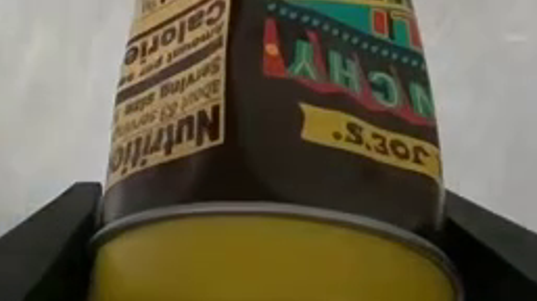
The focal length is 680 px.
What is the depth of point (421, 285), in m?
0.074
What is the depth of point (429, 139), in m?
0.088
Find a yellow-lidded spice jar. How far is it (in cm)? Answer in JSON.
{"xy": [272, 88], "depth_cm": 8.1}
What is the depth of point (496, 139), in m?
0.221
